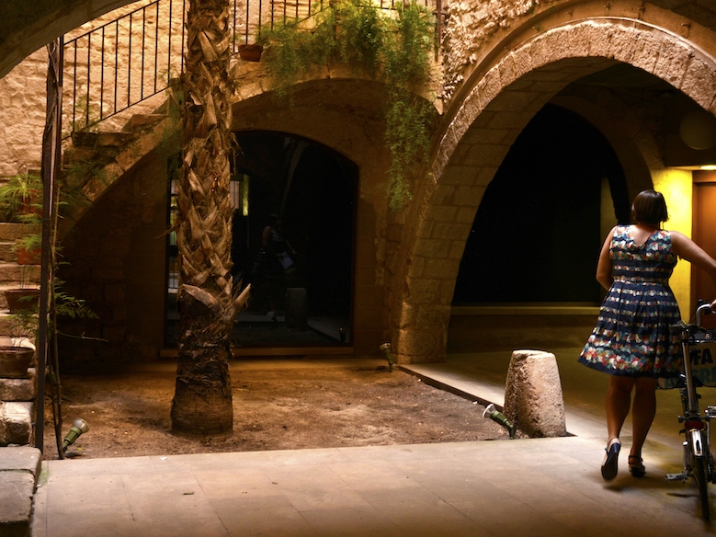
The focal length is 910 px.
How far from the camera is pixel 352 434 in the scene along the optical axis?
20.9 ft

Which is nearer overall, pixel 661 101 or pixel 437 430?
pixel 437 430

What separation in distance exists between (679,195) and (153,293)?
5.67 metres

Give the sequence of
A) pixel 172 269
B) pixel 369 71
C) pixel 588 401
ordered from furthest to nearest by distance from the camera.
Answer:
1. pixel 172 269
2. pixel 369 71
3. pixel 588 401

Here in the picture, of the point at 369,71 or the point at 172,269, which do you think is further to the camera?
the point at 172,269

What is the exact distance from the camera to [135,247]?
30.0ft

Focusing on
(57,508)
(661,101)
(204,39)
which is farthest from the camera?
(661,101)

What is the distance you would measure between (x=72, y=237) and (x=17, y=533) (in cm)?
567

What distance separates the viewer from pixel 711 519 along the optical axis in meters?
3.98

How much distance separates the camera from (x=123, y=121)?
24.6 feet

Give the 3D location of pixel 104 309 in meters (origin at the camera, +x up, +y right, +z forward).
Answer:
(-0.40, -2.48, 8.89)

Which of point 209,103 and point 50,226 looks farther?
point 209,103

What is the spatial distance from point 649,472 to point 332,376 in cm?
443

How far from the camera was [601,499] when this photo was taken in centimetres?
422

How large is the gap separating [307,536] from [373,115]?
687cm

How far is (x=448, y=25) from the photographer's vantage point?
817 centimetres

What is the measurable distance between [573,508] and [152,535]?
5.90ft

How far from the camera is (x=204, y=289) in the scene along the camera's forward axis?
19.6 feet

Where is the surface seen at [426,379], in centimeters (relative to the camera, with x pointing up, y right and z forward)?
(-100, 62, 838)

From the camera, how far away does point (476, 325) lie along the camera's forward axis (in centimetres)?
1030

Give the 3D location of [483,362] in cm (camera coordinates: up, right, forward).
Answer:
(-93, 123, 921)

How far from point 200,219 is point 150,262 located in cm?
353

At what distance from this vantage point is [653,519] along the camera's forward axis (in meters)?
3.95
